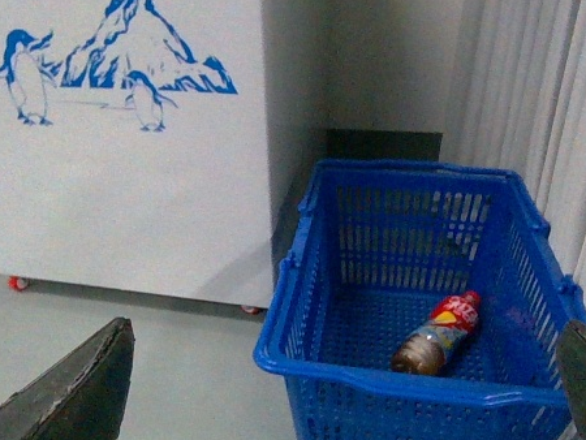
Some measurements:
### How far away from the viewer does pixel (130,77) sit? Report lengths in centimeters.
64.1

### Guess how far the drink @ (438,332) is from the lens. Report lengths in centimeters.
74.1

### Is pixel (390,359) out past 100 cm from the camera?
No.

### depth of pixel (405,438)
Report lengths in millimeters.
552

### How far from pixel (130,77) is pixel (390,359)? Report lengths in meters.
0.528

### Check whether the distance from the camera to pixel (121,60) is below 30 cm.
No.

